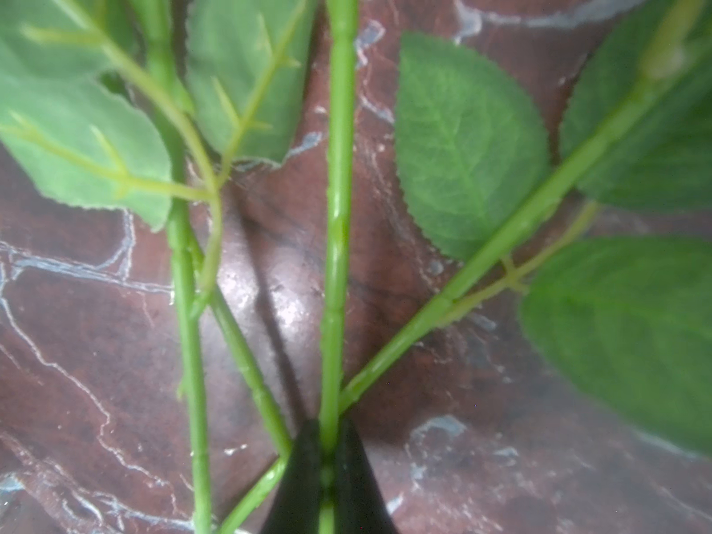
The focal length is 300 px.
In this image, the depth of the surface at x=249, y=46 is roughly 61mm.
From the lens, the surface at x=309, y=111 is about 78mm away.
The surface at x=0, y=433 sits 118mm from the camera.
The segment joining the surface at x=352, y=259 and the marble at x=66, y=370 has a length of 120mm.
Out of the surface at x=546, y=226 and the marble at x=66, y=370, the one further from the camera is the marble at x=66, y=370.
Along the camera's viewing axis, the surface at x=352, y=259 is 87mm out.
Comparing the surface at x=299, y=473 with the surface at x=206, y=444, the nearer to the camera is the surface at x=299, y=473.
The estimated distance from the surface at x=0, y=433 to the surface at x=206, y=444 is 105mm.
